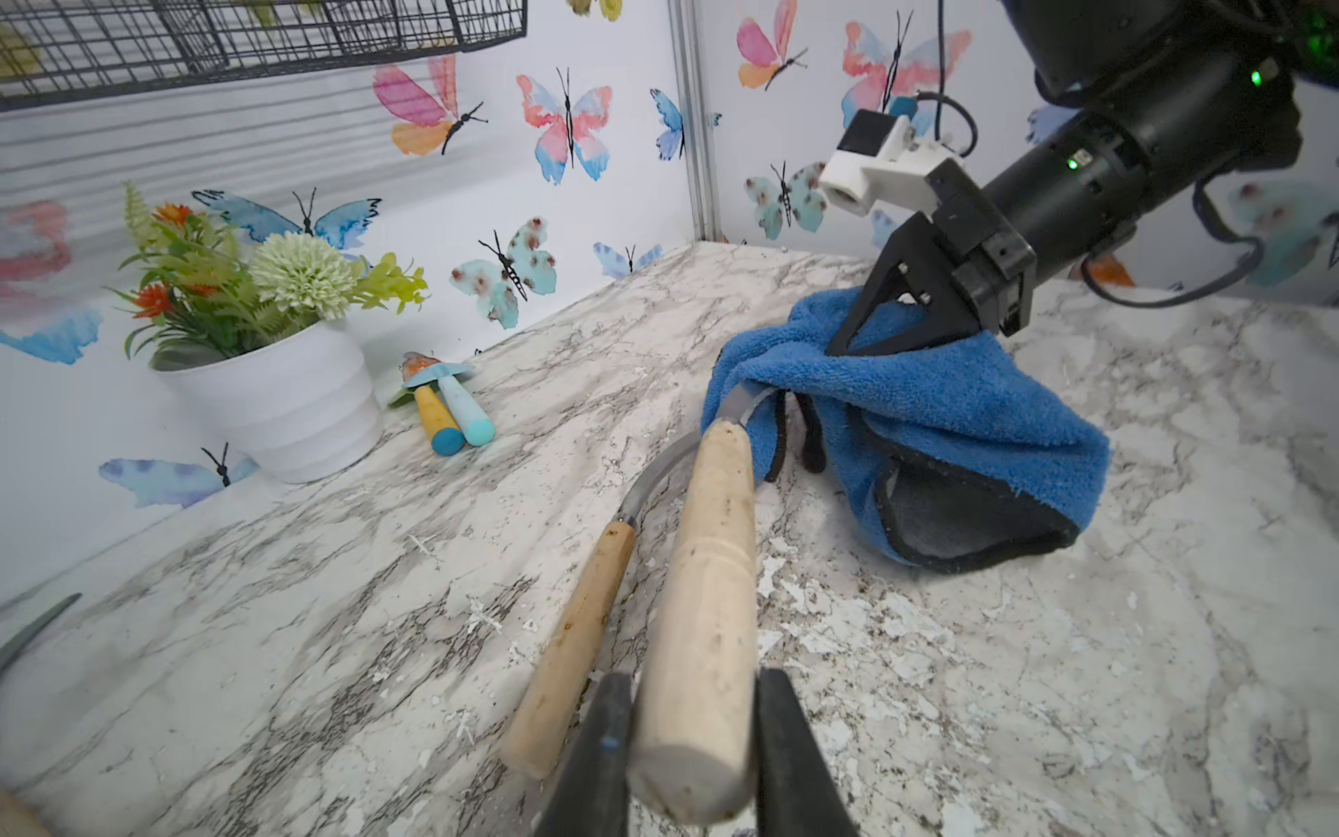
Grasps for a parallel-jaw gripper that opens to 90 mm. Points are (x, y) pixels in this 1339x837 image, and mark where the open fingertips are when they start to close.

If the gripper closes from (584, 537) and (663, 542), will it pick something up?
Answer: No

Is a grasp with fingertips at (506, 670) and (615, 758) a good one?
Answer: Yes

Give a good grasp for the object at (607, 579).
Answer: [[555, 618], [629, 630]]

